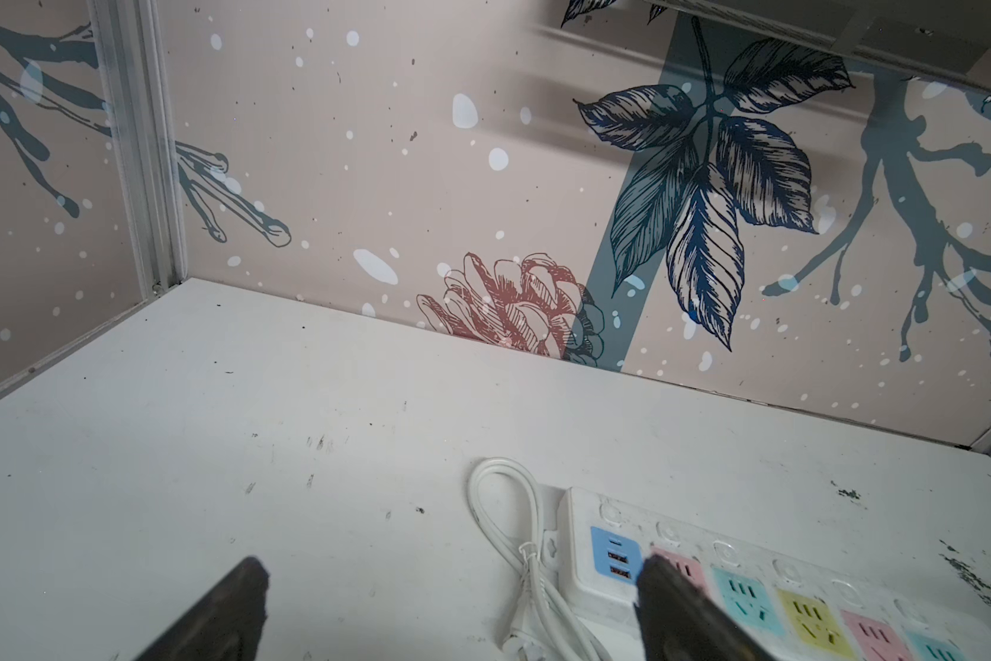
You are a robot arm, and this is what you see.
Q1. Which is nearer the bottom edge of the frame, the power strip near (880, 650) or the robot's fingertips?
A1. the power strip near (880, 650)

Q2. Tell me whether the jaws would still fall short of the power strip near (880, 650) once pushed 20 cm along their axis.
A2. no

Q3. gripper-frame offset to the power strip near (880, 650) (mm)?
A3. right 272 mm, down 184 mm and forward 80 mm

